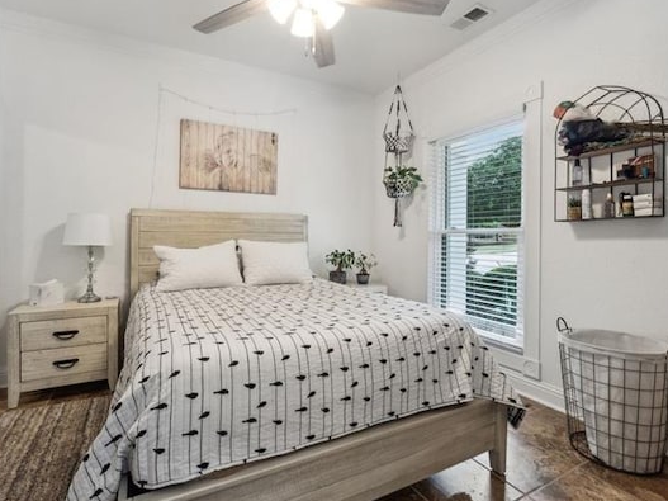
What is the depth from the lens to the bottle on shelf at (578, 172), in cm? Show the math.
Edge pixels: (577, 159), (577, 186)
Actual span across the line of sight ≈ 16.6 cm
Span in the image = 186 - 159 = 27 px
Focal length ≈ 360 px
Distance from the camera = focal length · actual span / span in the image = 360 · 16.6 / 27 = 221.3 cm
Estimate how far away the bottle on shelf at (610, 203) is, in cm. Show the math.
Edge pixels: (608, 192), (609, 218)
Actual span across the line of sight ≈ 14.8 cm
Span in the image = √((609 - 608)² + (218 - 192)²) = 26 px
Distance from the camera = focal length · actual span / span in the image = 360 · 14.8 / 26 = 204.9 cm
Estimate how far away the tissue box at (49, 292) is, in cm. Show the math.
Edge pixels: (29, 292), (66, 292)
Actual span across the line of sight ≈ 25.9 cm
Span in the image = 66 - 29 = 37 px
Distance from the camera = focal length · actual span / span in the image = 360 · 25.9 / 37 = 252.0 cm
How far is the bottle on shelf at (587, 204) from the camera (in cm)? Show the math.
Edge pixels: (586, 189), (587, 219)
Actual span across the line of sight ≈ 18.5 cm
Span in the image = √((587 - 586)² + (219 - 189)²) = 30 px
Distance from the camera = focal length · actual span / span in the image = 360 · 18.5 / 30 = 222.0 cm
